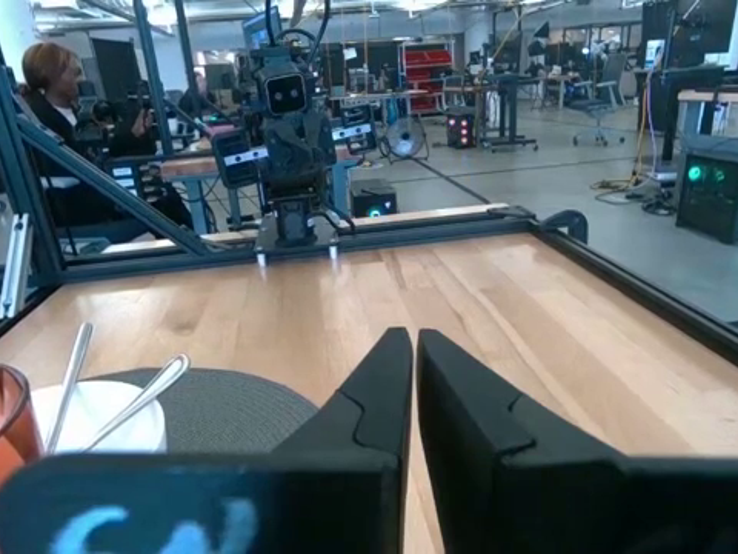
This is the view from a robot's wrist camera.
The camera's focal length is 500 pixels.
Query: The spot at pixel (214,390) or the spot at pixel (48,348): which one is nearer the camera?
Result: the spot at pixel (214,390)
Query: Which has the larger distance to the camera, the spot at pixel (603,266) or the spot at pixel (240,390)?
Result: the spot at pixel (603,266)
Query: Tell me how far into the scene the spot at pixel (686,116) sits, measured from the camera.
Result: 296 centimetres
Query: need distance the spot at pixel (48,348) to the spot at pixel (603,266)
Result: 66 centimetres
Query: Distance between the spot at pixel (681,208) and the spot at pixel (686,116) please
Result: 56 centimetres
